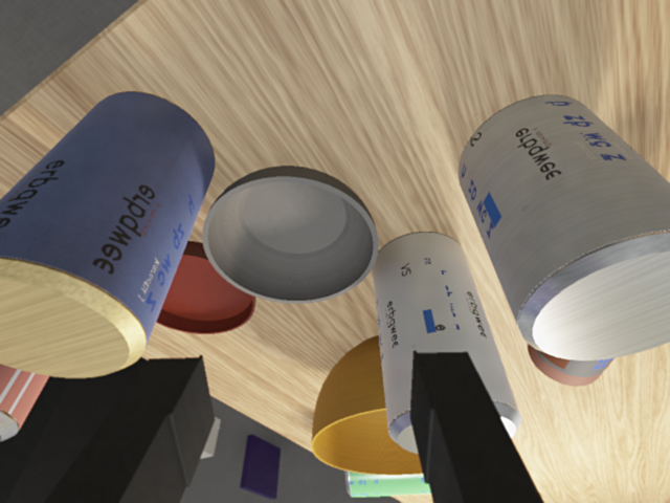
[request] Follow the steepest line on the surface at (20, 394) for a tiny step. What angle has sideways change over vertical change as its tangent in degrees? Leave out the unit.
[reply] 0
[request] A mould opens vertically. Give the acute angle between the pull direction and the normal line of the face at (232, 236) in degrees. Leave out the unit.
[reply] 55
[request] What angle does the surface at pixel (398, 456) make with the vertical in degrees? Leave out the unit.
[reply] 3
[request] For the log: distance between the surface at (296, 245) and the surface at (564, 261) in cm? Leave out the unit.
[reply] 16
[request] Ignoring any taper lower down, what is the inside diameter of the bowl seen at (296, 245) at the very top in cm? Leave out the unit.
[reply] 9
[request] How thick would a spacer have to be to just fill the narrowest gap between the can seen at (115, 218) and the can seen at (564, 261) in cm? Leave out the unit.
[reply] 14
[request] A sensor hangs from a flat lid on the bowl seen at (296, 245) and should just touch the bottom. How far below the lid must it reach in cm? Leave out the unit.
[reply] 3
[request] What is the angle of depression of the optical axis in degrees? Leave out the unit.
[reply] 45
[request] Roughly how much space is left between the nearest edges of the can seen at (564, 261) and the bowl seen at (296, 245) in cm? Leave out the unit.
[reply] 5
